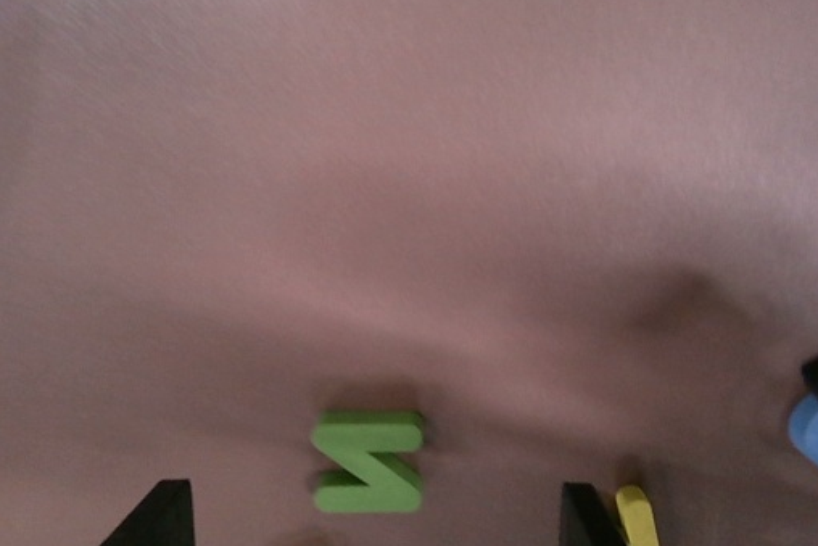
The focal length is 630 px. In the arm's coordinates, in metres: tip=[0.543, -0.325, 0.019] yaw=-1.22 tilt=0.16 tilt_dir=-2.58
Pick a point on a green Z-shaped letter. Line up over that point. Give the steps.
Green Z-shaped letter: at (375, 483)
Going straight down, the gripper lands at: (378, 477)
Offset right in the image ≈ -0.001 m
Offset up in the image ≈ -0.002 m
Image right, in the arm's axes = (cos(yaw), sin(yaw)) = (cos(-1.22), sin(-1.22)) = (0.344, -0.939)
Image up, in the arm's axes = (-sin(yaw), cos(yaw)) = (0.939, 0.344)
Move = offset right * image right + offset up * image up = -0.001 * (0.344, -0.939) + (-0.002) * (0.939, 0.344) = (-0.002, 0.000) m
Target = tip + move = (0.543, -0.325) + (-0.002, 0.000) = (0.541, -0.325) m
Length of the move = sqrt((-0.002)^2 + 0.000^2) = 0.002 m
Lined up to begin with (within 0.02 m)? 0.002 < 0.02, so yes
